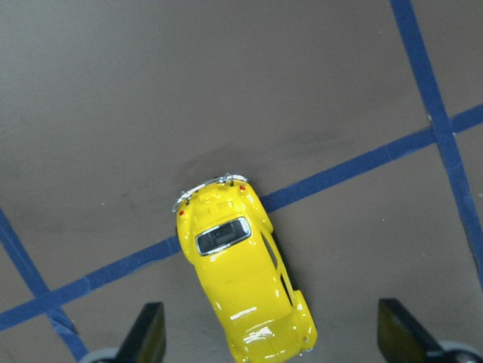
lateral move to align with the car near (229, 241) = Left by 1.9 cm
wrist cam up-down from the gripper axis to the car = Up by 3.0 cm
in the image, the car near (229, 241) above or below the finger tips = Above
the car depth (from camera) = 16.6 cm
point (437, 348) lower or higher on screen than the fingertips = Lower
